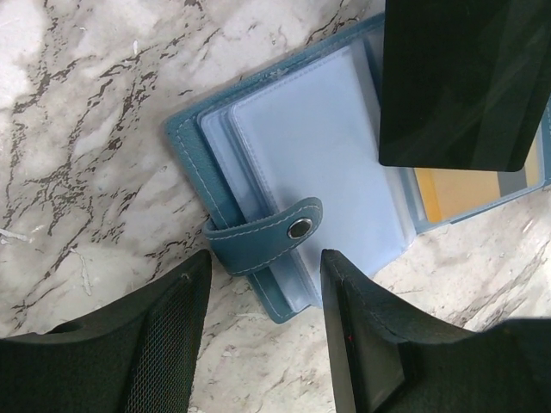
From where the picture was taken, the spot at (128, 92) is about 12.6 centimetres away.
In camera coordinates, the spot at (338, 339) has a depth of 10.4 centimetres.
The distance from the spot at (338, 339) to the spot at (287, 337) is 8.4 centimetres.
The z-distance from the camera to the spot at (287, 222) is 13.0 centimetres.
